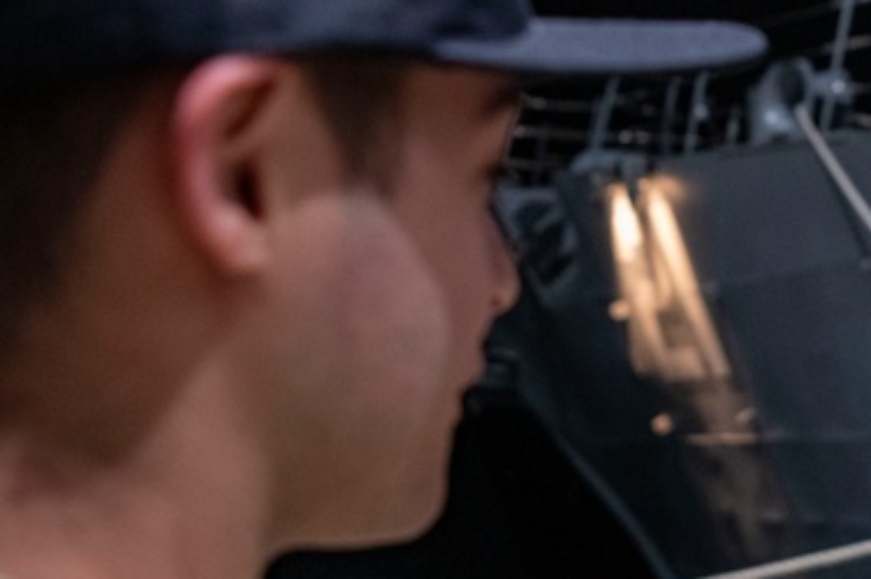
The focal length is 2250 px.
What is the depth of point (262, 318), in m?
0.54
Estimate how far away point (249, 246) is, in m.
0.54
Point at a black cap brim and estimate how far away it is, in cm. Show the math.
Pixel: (610, 47)
Opposite edges: (429, 52), (767, 42)
Apparent size = √((767 - 429)² + (52 - 42)²) = 338 px
Real size ≈ 9.2 cm
Distance from the camera = focal length × real size / apparent size = 2250 × 9.2 / 338 = 61.2 cm
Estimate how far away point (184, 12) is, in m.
0.52
